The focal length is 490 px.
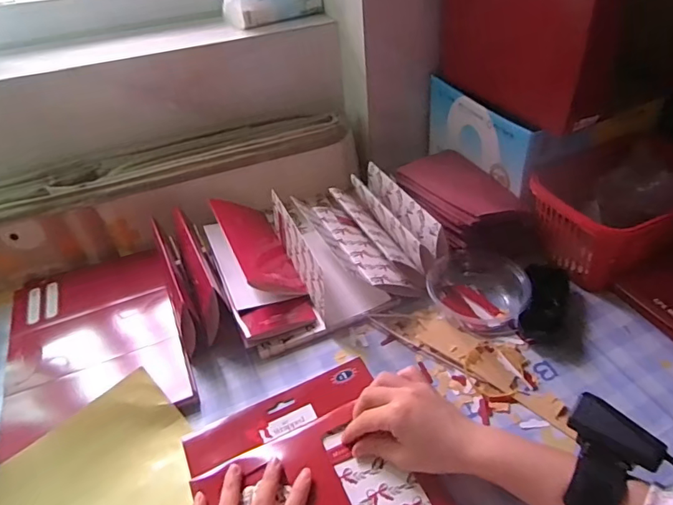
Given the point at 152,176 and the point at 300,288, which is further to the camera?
the point at 152,176

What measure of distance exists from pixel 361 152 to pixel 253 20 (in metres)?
0.247

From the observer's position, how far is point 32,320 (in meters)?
0.615

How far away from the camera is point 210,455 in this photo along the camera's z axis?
1.560ft

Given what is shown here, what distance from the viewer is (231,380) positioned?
0.542 meters

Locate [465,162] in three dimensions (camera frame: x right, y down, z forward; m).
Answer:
(0.187, -0.131, 0.701)

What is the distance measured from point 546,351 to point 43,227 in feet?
2.078

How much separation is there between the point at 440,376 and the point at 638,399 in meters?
0.197

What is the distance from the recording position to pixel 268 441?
0.477 meters

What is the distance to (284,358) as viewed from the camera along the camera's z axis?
55.7 centimetres

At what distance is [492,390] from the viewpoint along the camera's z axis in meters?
0.488

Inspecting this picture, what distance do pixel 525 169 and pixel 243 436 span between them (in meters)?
0.448

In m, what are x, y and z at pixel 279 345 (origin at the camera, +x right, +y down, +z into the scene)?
(-0.063, 0.104, 0.560)

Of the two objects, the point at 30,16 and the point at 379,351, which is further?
the point at 30,16

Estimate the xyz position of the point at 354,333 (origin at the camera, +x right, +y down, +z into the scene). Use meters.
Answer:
(0.021, 0.093, 0.570)

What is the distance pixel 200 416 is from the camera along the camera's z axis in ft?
1.683

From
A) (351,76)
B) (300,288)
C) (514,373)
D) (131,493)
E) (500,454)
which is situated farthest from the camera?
(351,76)

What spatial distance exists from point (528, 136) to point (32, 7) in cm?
78.6

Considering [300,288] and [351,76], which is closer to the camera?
[300,288]

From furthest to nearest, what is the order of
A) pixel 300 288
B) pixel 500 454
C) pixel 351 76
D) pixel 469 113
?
pixel 351 76 > pixel 469 113 > pixel 300 288 > pixel 500 454

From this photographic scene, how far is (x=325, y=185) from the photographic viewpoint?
2.462ft

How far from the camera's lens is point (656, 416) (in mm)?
452

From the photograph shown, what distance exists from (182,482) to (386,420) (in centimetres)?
19.7
